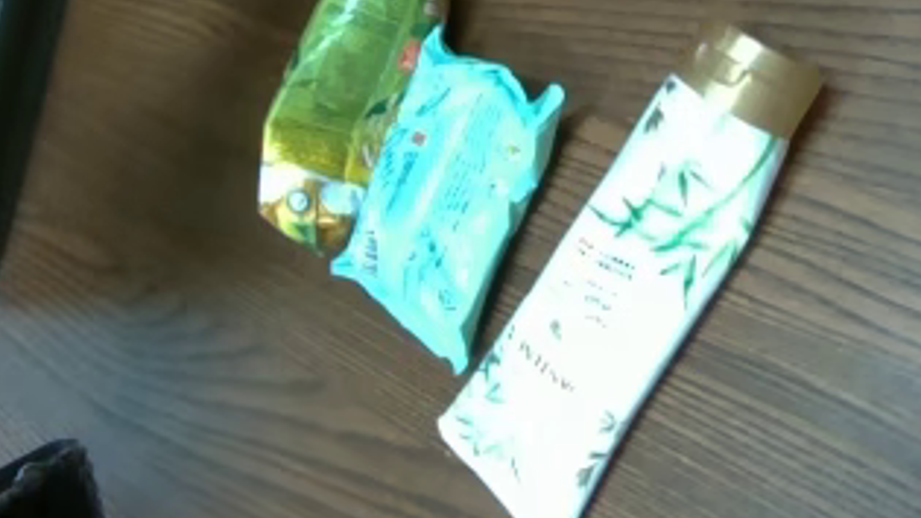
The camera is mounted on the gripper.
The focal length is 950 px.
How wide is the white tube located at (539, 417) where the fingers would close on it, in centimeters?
5.6 centimeters

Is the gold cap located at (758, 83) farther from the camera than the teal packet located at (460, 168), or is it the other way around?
the teal packet

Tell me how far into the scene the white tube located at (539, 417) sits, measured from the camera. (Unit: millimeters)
364 millimeters

